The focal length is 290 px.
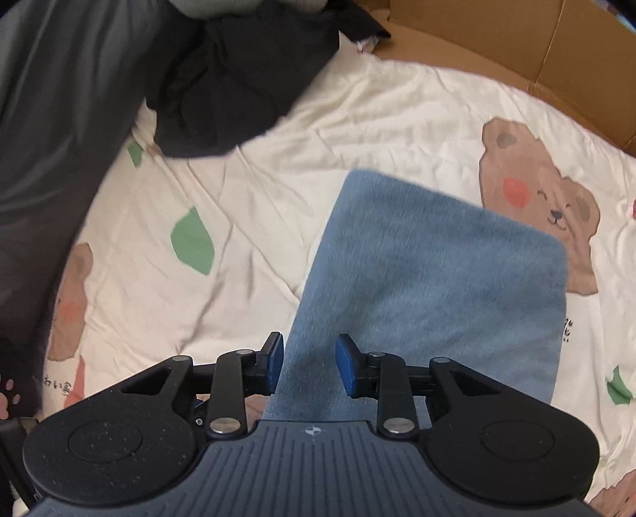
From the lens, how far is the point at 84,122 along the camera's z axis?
29.1 centimetres

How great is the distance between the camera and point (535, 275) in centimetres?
21.6

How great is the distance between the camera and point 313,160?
314 millimetres

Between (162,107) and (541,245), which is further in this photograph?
(162,107)

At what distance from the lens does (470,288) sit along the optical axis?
222 millimetres

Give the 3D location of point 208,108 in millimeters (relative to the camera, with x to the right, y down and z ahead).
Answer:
(-136, -215, 321)

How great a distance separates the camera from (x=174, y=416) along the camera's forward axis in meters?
0.057

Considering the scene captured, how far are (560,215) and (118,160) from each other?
0.617 m

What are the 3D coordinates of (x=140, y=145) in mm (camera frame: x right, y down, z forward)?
(-265, -200, 369)

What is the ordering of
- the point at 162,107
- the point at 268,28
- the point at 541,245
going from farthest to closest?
the point at 162,107, the point at 268,28, the point at 541,245

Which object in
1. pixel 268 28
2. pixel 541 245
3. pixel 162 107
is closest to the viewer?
pixel 541 245

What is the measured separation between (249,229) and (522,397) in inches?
11.27

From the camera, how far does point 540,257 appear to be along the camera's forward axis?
218 mm

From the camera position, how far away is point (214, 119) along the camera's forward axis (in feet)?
1.064

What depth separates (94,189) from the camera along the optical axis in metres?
0.373

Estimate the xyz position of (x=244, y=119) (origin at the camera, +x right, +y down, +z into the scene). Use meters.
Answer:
(-0.086, -0.191, 0.320)

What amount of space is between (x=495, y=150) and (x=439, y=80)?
12.3 cm

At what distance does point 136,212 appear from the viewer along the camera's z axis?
348mm

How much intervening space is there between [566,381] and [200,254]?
1.401 feet

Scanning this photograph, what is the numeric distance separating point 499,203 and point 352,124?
188mm

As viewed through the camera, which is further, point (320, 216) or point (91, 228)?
point (91, 228)

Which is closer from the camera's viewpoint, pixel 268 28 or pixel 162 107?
pixel 268 28

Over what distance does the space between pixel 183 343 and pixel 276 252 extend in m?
0.138
